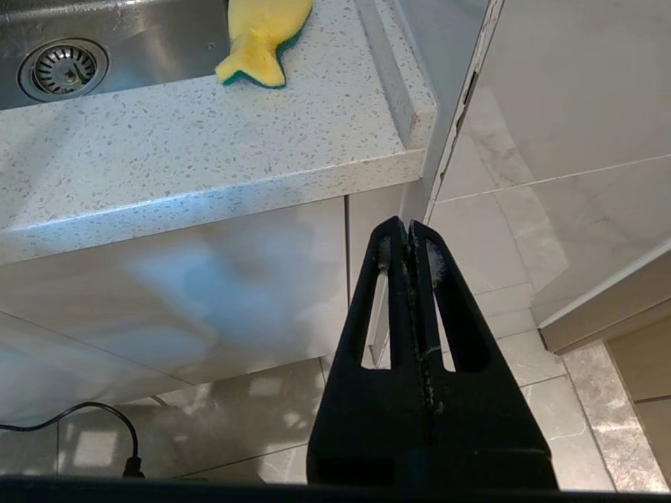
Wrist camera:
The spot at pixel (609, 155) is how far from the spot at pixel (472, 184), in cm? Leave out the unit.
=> 10.9
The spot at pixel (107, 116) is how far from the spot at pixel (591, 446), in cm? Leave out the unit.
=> 113.7
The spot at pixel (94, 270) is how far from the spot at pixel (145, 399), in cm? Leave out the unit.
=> 73.8
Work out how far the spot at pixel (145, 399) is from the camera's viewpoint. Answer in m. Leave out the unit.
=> 1.031
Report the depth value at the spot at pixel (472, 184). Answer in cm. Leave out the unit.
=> 32.0
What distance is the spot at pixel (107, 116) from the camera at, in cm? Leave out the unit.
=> 32.2
